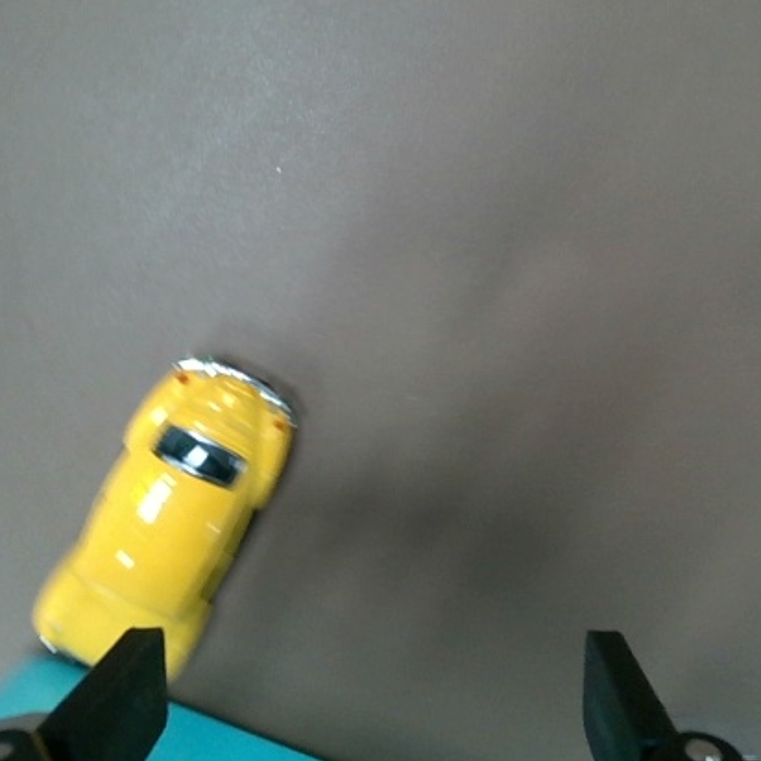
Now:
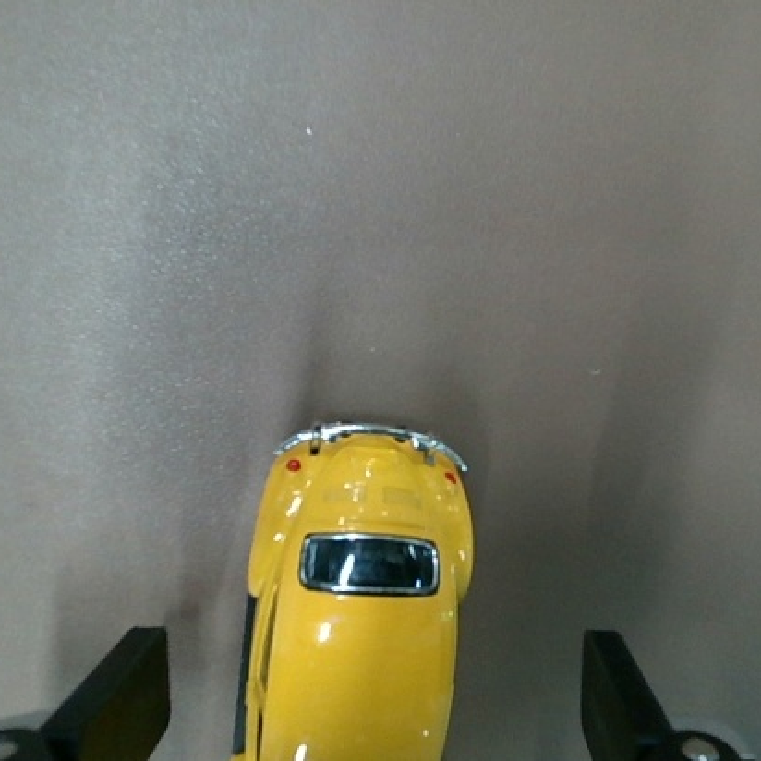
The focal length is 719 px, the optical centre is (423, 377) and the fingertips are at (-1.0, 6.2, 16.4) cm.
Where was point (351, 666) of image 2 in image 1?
[162, 513]
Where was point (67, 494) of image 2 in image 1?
[37, 339]
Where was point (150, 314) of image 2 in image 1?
[132, 247]
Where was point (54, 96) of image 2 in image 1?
[122, 87]
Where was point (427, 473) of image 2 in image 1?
[265, 417]
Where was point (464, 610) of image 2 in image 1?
[263, 515]
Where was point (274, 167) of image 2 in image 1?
[247, 183]
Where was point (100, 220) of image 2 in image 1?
[122, 176]
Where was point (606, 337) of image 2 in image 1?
[427, 376]
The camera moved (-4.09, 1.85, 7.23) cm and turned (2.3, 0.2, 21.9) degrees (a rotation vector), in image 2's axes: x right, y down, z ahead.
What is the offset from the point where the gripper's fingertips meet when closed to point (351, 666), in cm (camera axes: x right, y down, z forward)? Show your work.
Match in image 1: (162, 513)
Lens distortion: small
With the camera's turn undone = (162, 513) rotated by (-2.3, -0.2, -21.9) degrees = (232, 632)
Disparity in x = 232 − 351 = -119 px
Pixels from centre = 232 − 423 = -191 px
Depth = (focal length × move right − pixels from centre × move ahead) / disparity = (719 × (-4.09) − (-191) × 7.23) / (-119) = (-2940.71 − (-1380.93)) / (-119) = -1559.78 / (-119) = 13.1 cm
Right of the camera = (x − centre x) × depth / focal length = (351 − 423) × 13.1 / 719 = -1.3 cm
Down from the camera = (y − centre y) × depth / focal length = (666 − 377) × 13.1 / 719 = 5.3 cm
Offset = (right, down, depth) − fingertips = (-1.3, 5.3, 13.1) − (-1.0, 6.2, 16.4) = (-0.3, -0.9, -3.3) cm
Would closing now pinch that exact spot? maybe
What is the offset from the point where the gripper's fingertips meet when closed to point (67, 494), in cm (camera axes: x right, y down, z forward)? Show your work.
Match in image 1: (37, 339)
Lens distortion: small
With the camera's turn undone = (37, 339) rotated by (-2.3, -0.2, -21.9) degrees = (52, 515)
Disparity in y = 515 − 494 = 21 px
Pixels from centre = 515 − 377 = 138 px
Depth = (focal length × move down − pixels from centre × move ahead) / disparity = (719 × 1.85 − 138 × 7.23) / 21 = (1330.15 − 997.74) / 21 = 332.41 / 21 = 15.8 cm
Right of the camera = (x − centre x) × depth / focal length = (67 − 423) × 15.8 / 719 = -7.8 cm
Down from the camera = (y − centre y) × depth / focal length = (494 − 377) × 15.8 / 719 = 2.6 cm
Offset = (right, down, depth) − fingertips = (-7.8, 2.6, 15.8) − (-1.0, 6.2, 16.4) = (-6.8, -3.6, -0.6) cm
Would closing now pinch that exact spot? no
